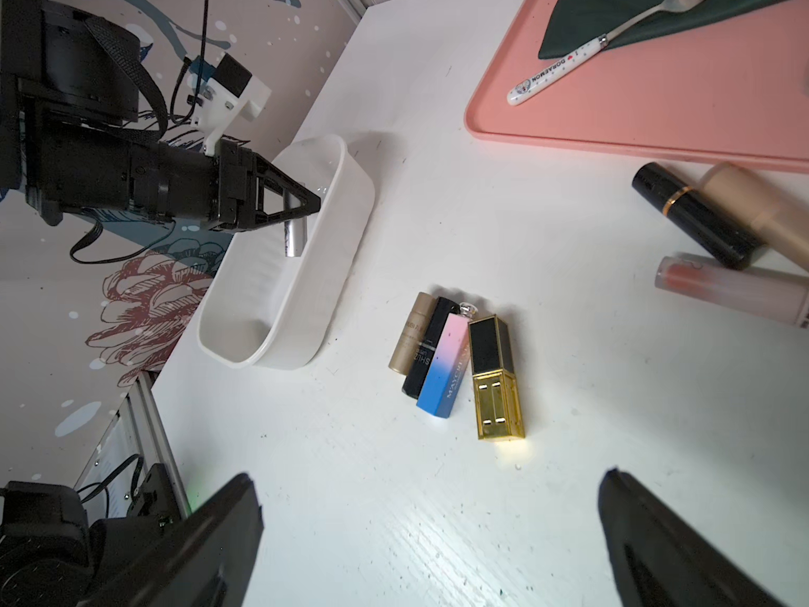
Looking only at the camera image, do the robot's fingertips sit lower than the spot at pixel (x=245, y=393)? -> yes
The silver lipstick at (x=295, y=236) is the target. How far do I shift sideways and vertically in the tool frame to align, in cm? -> left: 14.6; down: 3.5
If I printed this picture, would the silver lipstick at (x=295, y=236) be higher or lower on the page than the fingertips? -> higher
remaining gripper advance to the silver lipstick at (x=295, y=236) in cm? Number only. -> 29.6
